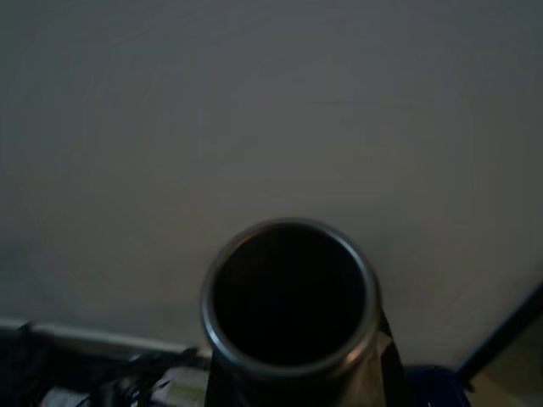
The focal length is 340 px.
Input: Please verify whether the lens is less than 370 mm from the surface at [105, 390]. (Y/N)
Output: N.
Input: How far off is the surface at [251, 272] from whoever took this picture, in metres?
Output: Estimated at 0.093 m.
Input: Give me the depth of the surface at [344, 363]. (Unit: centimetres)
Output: Close to 6.9 cm.
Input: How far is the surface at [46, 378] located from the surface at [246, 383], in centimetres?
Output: Roughly 78.7 cm in a straight line.
